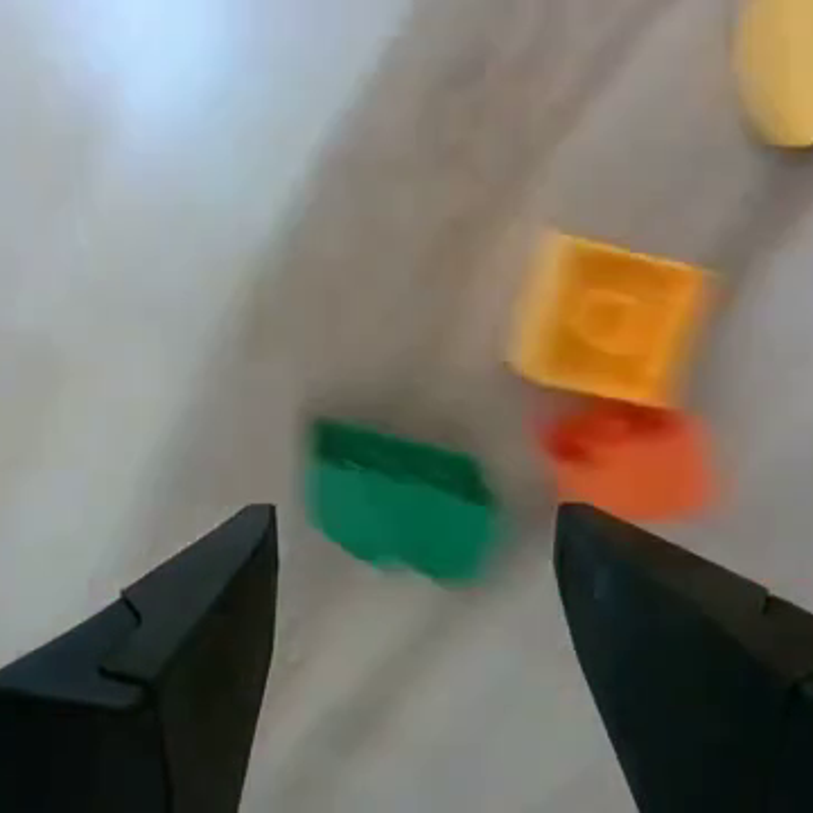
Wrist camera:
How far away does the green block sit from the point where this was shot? 173 millimetres
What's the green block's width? 33 millimetres
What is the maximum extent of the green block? 47 millimetres
